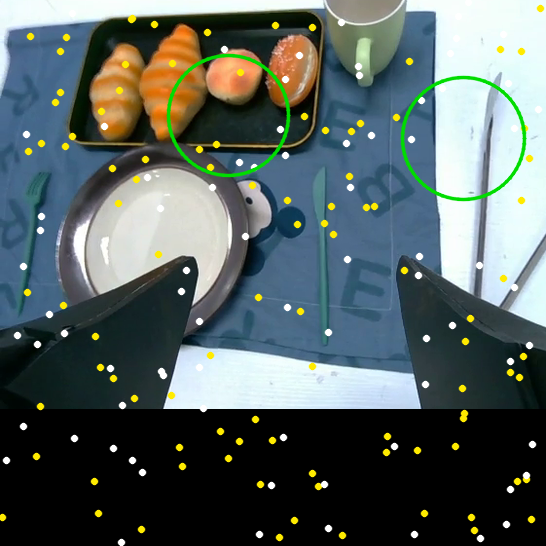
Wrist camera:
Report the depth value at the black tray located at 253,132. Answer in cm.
44.9 centimetres.
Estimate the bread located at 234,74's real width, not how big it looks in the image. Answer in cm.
Probably around 6.5 centimetres.
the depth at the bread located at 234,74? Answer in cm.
It's 43.1 centimetres away.
